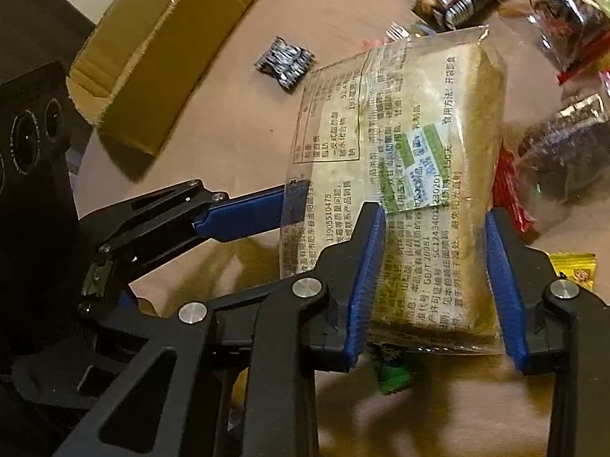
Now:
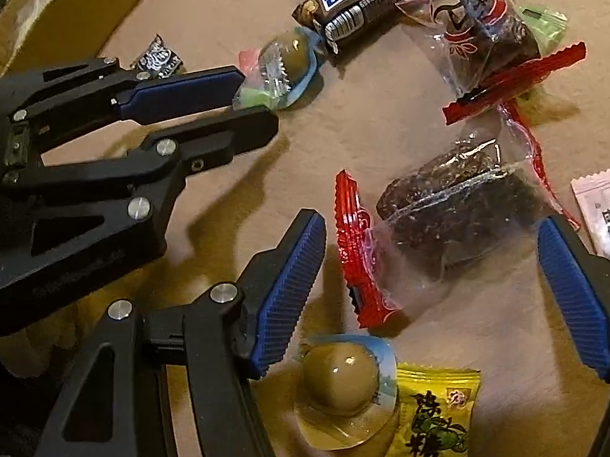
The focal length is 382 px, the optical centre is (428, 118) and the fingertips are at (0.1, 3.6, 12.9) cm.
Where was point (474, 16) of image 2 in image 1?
[567, 7]
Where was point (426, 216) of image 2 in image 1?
[554, 149]
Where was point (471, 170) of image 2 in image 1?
[582, 115]
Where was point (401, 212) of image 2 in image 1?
[536, 146]
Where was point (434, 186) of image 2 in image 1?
[558, 127]
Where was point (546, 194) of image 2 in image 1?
out of view
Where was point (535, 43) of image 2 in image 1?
[609, 20]
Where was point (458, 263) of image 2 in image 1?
[576, 187]
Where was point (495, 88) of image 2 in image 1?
[587, 56]
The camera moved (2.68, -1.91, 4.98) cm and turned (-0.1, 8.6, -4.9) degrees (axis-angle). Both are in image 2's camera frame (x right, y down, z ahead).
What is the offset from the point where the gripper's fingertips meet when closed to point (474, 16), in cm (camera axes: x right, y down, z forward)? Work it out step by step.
Match in image 1: (567, 7)
Lens distortion: too large to triangulate
Depth by eye ≈ 12.7 cm
Right of the camera = (x - centre x) · depth / focal length = (474 - 428) · 12.7 / 382 = 1.5 cm
Down from the camera = (y - centre y) · depth / focal length = (16 - 118) · 12.7 / 382 = -3.4 cm
From the fingertips = (right, down, depth) - fingertips = (1.5, -3.4, 12.7) - (0.1, 3.6, 12.9) = (1.4, -7.0, -0.2) cm
Would the fingertips close on that exact spot? no
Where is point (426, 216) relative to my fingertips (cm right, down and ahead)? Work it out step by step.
Match in image 1: (554, 149)
Lens distortion: small
Without the rotation = (554, 149) rotated by (0.1, -8.6, 4.9) degrees = (490, 155)
Parallax in x = 490 - 426 = 64 px
Pixels from centre = 490 - 428 = 62 px
Depth = (focal length · move right - pixels from centre · move ahead) / parallax = (382 · 2.68 - 62 · 4.98) / 64 = (1023.76 - 308.76) / 64 = 715 / 64 = 11.2 cm
Right of the camera = (x - centre x) · depth / focal length = (426 - 428) · 11.2 / 382 = -0.1 cm
Down from the camera = (y - centre y) · depth / focal length = (216 - 118) · 11.2 / 382 = 2.9 cm
From the fingertips = (right, down, depth) - fingertips = (-0.1, 2.9, 11.2) - (0.1, 3.6, 12.9) = (-0.2, -0.7, -1.7) cm
Would the fingertips close on that exact spot? maybe
